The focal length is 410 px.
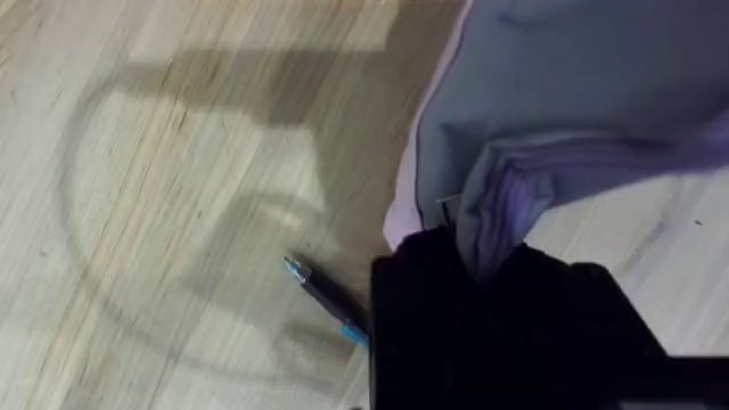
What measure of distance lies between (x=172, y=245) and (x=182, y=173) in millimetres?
41

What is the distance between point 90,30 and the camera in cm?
20.6

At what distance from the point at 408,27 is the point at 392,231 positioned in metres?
0.114

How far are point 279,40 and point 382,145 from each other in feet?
0.257

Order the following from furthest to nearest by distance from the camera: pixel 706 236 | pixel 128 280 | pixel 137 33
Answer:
pixel 706 236 → pixel 128 280 → pixel 137 33

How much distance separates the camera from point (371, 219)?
9.62 inches

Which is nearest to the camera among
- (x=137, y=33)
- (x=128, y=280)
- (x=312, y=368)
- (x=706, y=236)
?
(x=137, y=33)

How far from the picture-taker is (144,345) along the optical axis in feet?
0.779

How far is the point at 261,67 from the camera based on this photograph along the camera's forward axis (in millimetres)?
221

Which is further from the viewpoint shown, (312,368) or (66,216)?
(312,368)

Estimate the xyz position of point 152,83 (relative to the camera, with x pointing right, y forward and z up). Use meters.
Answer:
(-0.108, 0.215, 0.065)

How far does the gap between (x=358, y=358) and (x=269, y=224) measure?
10.0cm

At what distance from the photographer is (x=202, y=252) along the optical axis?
233 millimetres

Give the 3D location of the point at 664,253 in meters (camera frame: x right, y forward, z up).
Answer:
(0.204, 0.278, -0.030)

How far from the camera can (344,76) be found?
0.748ft

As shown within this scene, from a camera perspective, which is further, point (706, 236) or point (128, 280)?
point (706, 236)

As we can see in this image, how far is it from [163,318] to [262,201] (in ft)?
0.289

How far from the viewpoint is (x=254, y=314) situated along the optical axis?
244 millimetres

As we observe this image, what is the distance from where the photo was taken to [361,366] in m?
0.260

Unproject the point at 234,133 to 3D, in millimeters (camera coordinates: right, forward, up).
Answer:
(-69, 225, 41)

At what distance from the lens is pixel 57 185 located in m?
0.216

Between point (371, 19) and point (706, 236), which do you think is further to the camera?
point (706, 236)

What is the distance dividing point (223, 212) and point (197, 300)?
0.053 m
